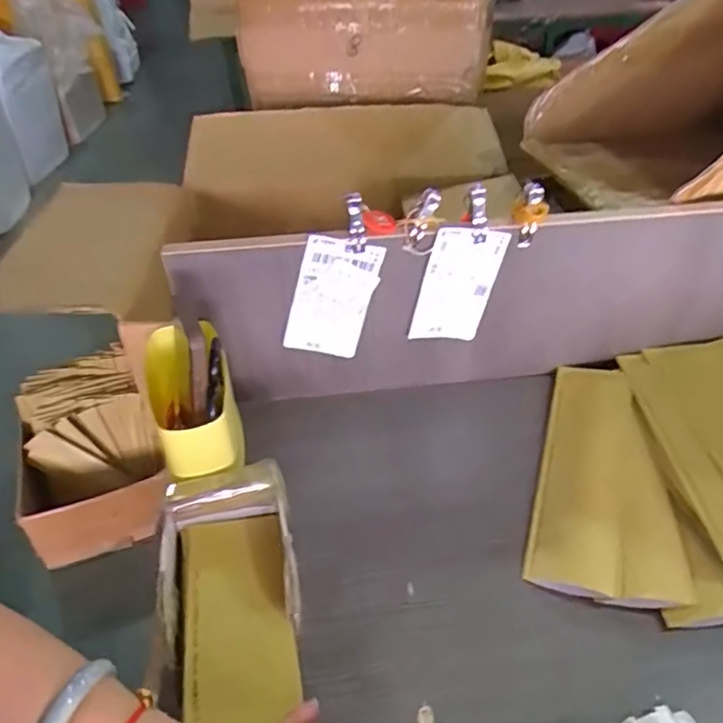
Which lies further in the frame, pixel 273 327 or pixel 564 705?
pixel 273 327

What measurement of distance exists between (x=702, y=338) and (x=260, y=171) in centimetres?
75.2

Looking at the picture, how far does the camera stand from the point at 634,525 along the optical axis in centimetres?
52.4

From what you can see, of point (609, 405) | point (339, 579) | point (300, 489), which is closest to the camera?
point (339, 579)

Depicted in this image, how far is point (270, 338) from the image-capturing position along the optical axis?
1.992ft

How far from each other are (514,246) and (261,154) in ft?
2.00

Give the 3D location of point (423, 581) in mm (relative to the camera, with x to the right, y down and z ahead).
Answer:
(54, 191, 509)

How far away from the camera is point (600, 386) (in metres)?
0.65

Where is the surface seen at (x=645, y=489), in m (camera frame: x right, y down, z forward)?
(0.266, 0.120, 0.549)

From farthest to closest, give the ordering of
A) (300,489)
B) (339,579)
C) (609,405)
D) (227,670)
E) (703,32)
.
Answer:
1. (703,32)
2. (609,405)
3. (300,489)
4. (339,579)
5. (227,670)

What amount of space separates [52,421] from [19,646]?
1.03 metres

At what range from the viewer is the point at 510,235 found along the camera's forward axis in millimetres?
568

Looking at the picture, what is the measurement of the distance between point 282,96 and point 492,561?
959 millimetres

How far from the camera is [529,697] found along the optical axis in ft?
1.42

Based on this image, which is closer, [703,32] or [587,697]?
[587,697]

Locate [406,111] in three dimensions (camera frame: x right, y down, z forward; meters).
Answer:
(0.080, -0.447, 1.045)

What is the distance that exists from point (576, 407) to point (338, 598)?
1.085ft

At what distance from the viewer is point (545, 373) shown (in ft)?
2.26

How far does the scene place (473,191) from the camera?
21.17 inches

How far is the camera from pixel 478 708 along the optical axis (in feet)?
1.41

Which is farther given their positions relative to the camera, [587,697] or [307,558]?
[307,558]

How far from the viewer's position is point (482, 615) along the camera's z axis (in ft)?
1.58

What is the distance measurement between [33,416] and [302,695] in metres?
1.10
